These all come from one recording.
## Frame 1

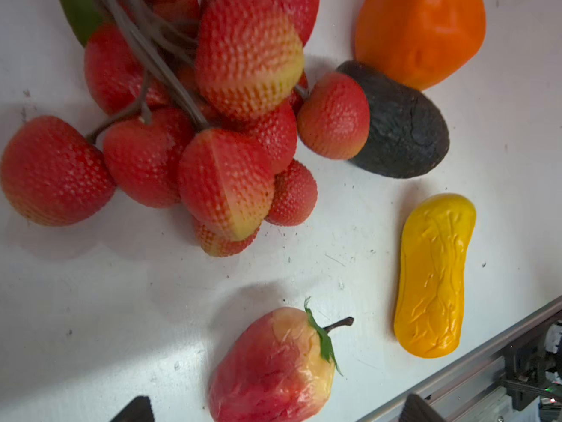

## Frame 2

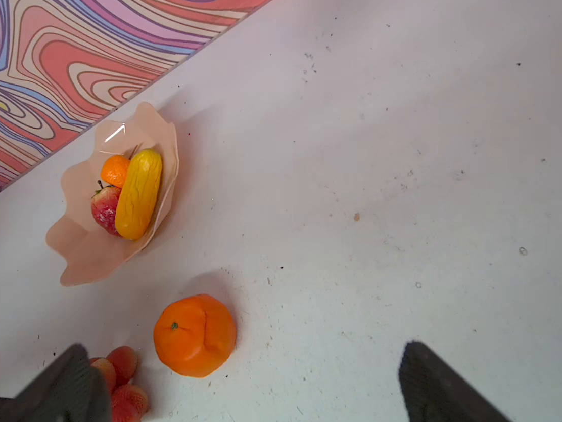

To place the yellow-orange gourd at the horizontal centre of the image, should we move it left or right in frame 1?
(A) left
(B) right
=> (A) left
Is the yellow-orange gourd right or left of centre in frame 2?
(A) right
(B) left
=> (B) left
